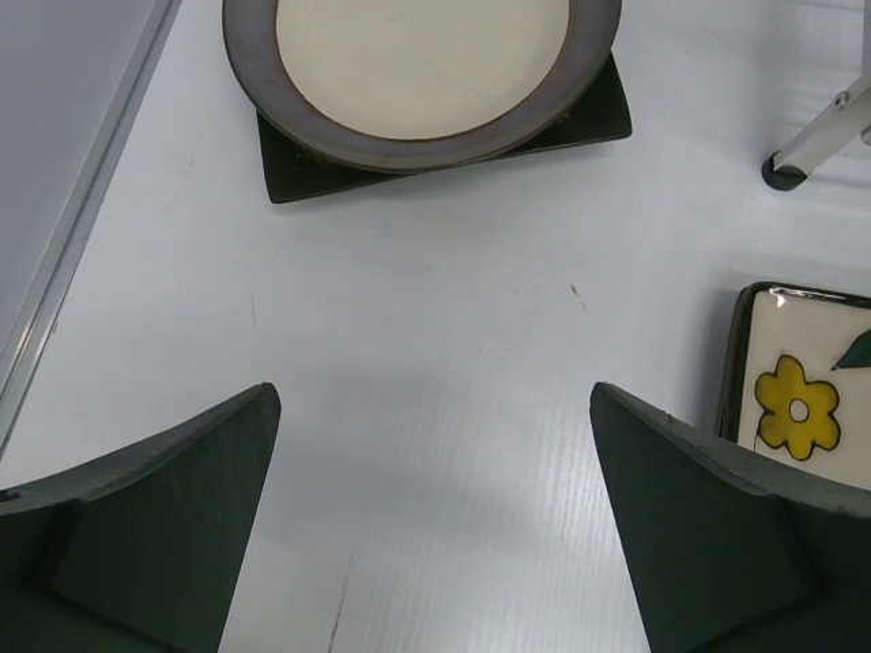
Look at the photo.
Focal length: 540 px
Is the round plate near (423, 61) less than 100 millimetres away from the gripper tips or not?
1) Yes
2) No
2
